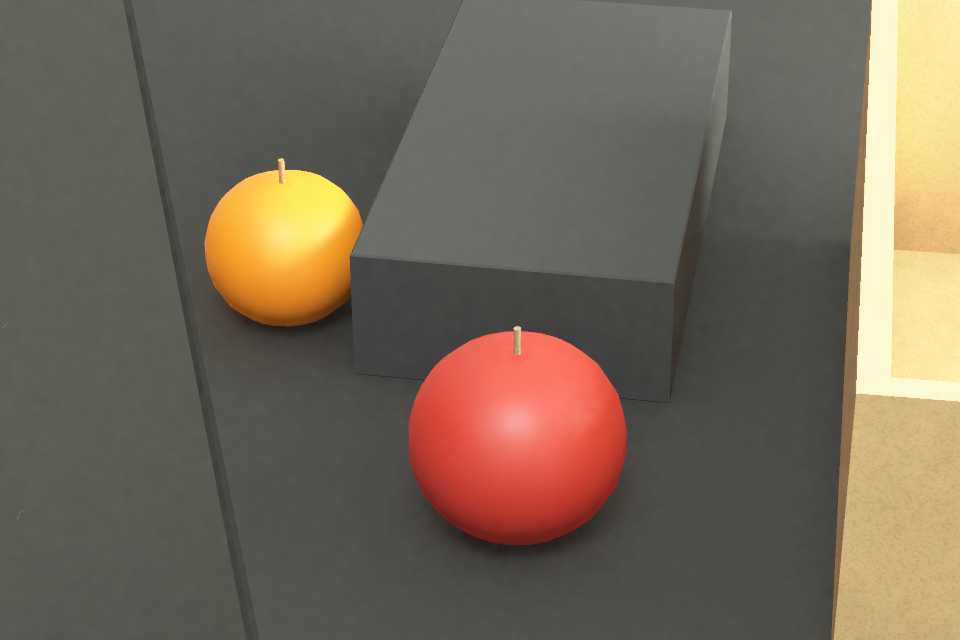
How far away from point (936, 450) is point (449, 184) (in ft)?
0.977

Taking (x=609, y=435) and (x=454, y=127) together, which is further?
(x=454, y=127)

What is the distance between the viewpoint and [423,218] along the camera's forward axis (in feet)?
3.098

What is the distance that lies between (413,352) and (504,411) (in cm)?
13.1

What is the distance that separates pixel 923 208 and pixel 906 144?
0.031 meters

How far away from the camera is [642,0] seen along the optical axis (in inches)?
49.16

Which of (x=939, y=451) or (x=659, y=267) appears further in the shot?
(x=659, y=267)

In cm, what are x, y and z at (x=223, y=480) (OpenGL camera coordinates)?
(-9.6, -6.0, -89.4)

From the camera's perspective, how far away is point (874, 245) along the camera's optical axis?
2.614ft

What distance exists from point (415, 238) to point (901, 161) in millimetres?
216

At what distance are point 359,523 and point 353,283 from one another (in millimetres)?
106

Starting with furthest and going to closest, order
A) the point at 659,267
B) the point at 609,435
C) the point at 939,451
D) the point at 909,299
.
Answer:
the point at 909,299
the point at 659,267
the point at 609,435
the point at 939,451

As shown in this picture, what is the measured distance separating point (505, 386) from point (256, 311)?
0.173 metres

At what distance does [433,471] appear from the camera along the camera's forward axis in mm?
828

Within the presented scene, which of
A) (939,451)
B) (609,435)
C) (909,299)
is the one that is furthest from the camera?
(909,299)

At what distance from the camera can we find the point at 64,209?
2.725m

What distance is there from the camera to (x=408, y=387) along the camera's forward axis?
943 mm

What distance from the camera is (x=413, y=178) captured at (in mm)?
972

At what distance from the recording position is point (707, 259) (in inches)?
40.34

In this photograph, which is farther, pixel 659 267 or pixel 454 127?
pixel 454 127

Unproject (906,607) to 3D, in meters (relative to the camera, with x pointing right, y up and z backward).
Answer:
(0.136, -0.091, -0.762)

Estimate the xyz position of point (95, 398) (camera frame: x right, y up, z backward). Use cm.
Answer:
(-38.5, -7.9, -239.8)

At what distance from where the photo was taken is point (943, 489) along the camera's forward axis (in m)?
0.736
